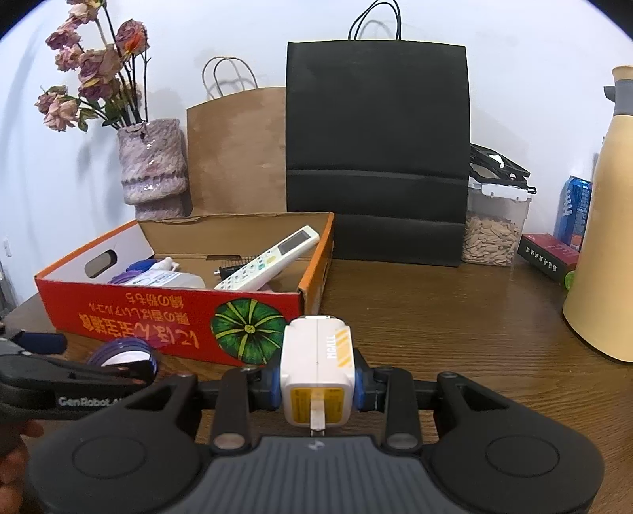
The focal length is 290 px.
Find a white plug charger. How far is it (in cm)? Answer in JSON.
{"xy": [317, 356], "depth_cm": 11.7}
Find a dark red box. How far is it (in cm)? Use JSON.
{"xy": [547, 254], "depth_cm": 35.4}
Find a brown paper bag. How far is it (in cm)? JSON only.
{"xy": [237, 158], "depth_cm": 43.1}
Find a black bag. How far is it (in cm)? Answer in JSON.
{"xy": [375, 158], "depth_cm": 35.6}
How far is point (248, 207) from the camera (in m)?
0.454
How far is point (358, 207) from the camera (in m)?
0.387
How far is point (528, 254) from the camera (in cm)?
39.3
